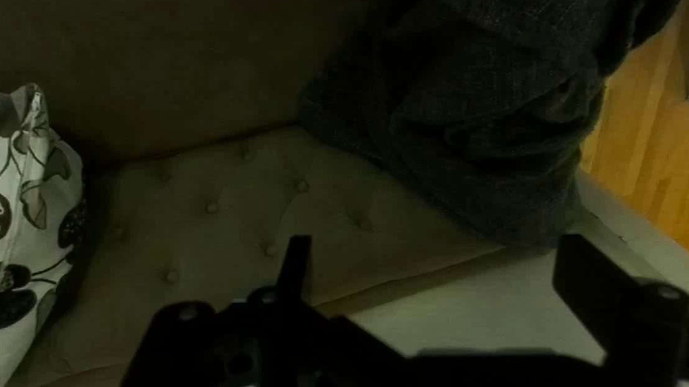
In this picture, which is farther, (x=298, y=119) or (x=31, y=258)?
(x=298, y=119)

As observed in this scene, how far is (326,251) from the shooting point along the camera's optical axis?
720 millimetres

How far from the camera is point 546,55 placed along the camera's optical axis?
21.03 inches

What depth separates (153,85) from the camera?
72.8cm

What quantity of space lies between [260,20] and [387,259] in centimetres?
42.2

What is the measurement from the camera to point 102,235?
0.735 meters

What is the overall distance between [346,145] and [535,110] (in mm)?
332

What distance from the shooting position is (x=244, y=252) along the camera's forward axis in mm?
718

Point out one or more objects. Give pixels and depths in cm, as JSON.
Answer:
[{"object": "fleece", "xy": [489, 107], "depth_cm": 59.3}]

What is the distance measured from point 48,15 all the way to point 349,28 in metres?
0.430

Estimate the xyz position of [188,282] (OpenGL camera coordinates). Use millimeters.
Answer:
(-234, -134, -687)

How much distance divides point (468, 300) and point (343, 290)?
20.0 centimetres

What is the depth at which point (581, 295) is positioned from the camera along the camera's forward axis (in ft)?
0.464

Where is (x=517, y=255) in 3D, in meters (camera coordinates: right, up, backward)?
(0.295, -0.106, -0.766)

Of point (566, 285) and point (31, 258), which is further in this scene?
point (31, 258)

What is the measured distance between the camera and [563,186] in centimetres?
68.2

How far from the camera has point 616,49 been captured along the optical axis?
1.805ft
